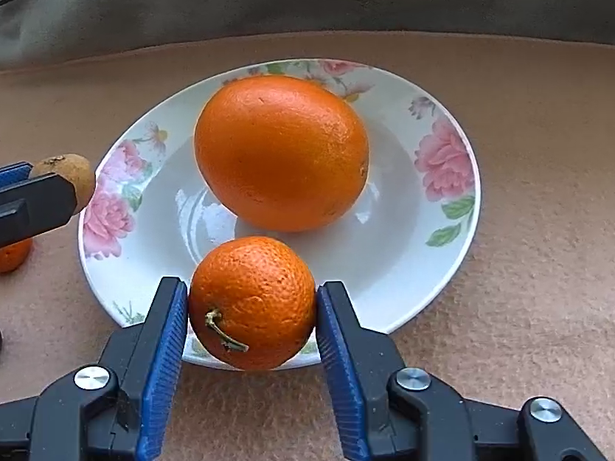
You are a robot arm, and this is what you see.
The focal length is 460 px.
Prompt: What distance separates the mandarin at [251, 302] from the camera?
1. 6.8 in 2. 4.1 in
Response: 2. 4.1 in

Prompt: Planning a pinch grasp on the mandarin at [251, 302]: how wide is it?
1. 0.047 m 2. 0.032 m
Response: 2. 0.032 m

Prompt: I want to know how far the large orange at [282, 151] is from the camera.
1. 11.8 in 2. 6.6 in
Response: 2. 6.6 in

